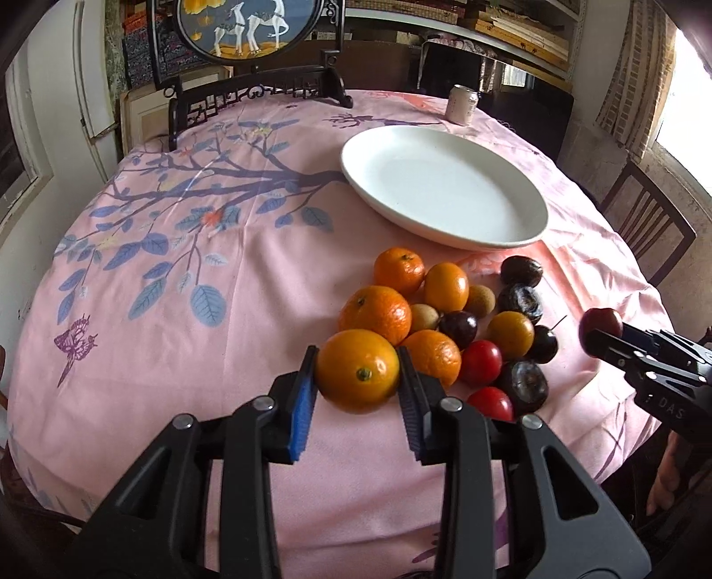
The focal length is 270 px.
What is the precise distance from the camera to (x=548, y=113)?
1017 millimetres

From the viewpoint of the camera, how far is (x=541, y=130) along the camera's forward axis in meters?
1.129

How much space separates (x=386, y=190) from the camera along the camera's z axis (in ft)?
0.926

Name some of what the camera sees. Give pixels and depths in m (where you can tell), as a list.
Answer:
- cloth [249,276]: 0.205 m
- purple butterfly [76,341]

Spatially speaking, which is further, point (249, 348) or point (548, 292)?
point (548, 292)

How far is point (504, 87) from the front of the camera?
1.786 m

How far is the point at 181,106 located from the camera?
36.3 centimetres

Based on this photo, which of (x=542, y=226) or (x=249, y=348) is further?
(x=542, y=226)

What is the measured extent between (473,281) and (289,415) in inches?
7.80

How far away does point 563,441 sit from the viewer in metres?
0.123

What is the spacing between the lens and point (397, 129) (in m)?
0.344

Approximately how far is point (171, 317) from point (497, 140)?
598mm

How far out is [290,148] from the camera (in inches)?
13.57

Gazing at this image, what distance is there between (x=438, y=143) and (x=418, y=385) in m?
0.378

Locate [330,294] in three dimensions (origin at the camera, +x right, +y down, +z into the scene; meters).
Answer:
(-0.018, 0.009, 0.202)

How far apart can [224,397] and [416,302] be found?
145 mm

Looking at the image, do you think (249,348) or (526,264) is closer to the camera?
(249,348)

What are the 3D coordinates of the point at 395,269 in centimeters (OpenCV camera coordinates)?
(2.8, -0.9, 18.9)
